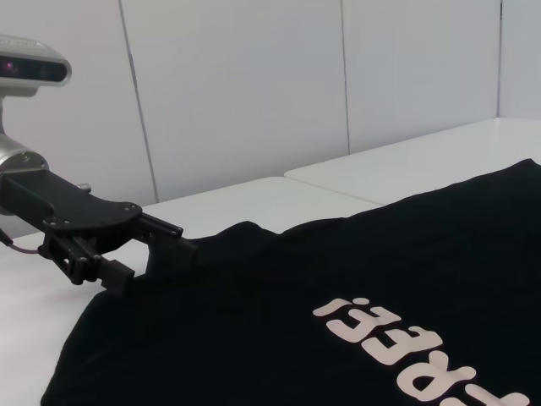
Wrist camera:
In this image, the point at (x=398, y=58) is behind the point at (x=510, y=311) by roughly 619 mm.
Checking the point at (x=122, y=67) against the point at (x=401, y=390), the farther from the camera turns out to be the point at (x=122, y=67).
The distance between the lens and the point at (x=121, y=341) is 402 mm.
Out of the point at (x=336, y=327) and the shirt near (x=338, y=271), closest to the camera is the point at (x=336, y=327).
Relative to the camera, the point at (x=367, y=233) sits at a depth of 574 mm.
